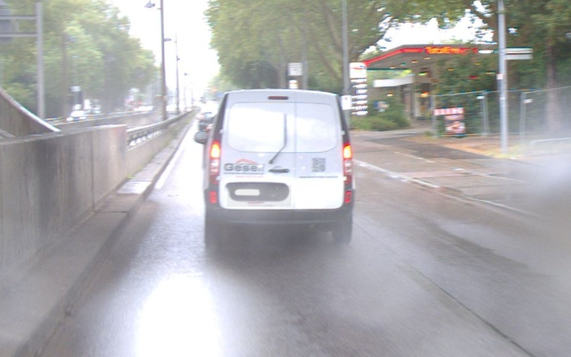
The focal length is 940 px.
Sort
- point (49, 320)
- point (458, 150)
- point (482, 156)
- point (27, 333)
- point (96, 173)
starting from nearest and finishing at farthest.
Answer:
1. point (27, 333)
2. point (49, 320)
3. point (96, 173)
4. point (482, 156)
5. point (458, 150)

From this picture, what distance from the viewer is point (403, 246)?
1120cm

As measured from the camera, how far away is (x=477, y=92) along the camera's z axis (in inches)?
1682

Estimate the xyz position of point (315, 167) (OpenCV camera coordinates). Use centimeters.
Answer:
(33, -11, 1041)

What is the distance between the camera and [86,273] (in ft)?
29.0

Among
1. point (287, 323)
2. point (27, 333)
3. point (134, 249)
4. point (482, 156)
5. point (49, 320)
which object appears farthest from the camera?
point (482, 156)

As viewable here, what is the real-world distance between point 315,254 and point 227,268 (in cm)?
99

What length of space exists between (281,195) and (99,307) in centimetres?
293

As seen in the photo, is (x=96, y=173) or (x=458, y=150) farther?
(x=458, y=150)

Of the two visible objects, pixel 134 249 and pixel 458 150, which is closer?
pixel 134 249

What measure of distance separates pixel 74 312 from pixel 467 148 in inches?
1138

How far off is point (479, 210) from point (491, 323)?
831 centimetres

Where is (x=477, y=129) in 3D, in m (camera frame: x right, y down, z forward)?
(8.73, -2.10, 42.44)

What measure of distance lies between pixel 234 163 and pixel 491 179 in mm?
12732

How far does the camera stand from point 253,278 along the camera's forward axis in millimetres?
10287

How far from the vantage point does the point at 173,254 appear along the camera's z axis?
10.4 meters

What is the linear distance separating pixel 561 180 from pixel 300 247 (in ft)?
36.2

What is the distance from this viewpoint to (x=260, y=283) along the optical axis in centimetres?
875

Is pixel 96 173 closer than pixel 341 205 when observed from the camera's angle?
No

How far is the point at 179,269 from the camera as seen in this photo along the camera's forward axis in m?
10.2

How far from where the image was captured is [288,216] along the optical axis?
10.4 metres

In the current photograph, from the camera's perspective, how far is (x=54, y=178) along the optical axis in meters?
10.2

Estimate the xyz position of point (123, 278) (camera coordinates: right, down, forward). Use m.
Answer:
(-1.51, 0.89, 9.24)
